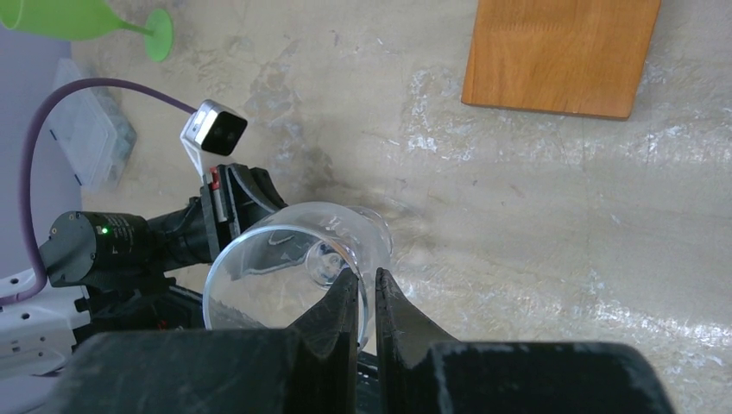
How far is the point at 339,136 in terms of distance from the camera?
0.399 metres

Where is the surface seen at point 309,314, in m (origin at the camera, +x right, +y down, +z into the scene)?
(-0.016, 0.025, 0.093)

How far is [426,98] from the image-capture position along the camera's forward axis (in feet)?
1.128

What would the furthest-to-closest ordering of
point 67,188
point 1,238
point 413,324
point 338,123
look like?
point 67,188 > point 1,238 > point 338,123 > point 413,324

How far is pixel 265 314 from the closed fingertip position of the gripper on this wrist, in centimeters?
7.5

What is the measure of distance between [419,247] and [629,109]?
20.0 centimetres

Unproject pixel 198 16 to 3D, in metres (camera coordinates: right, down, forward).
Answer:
(-0.234, -0.263, 0.499)

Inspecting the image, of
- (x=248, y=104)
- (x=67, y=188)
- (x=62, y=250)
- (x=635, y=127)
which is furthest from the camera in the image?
(x=67, y=188)

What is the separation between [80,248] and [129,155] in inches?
15.87

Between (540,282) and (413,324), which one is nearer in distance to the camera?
(413,324)

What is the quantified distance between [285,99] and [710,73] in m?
0.377

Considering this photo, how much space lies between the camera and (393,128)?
365mm

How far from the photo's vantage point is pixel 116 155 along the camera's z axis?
60.5cm

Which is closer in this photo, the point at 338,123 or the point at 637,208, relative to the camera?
the point at 637,208

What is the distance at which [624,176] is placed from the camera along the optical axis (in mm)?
271

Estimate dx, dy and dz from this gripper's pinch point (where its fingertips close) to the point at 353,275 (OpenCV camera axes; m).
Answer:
(-0.005, -0.004, -0.018)

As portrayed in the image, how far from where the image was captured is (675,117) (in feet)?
0.829

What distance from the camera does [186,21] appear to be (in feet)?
1.684

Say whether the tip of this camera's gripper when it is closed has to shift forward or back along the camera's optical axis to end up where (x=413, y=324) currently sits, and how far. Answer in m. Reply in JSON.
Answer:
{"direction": "back", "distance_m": 0.062}

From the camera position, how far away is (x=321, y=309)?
3.81 inches

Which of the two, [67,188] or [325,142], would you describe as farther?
[67,188]

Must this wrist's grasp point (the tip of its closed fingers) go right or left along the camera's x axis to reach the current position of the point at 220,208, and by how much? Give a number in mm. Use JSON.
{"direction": "left", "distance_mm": 130}

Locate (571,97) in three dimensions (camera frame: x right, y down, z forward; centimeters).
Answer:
(14.2, -8.2, 26.6)

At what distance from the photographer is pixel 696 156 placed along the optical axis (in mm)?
249

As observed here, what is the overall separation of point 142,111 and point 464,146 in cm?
52.9

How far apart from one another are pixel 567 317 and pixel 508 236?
7.9cm

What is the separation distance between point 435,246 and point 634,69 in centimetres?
20.2
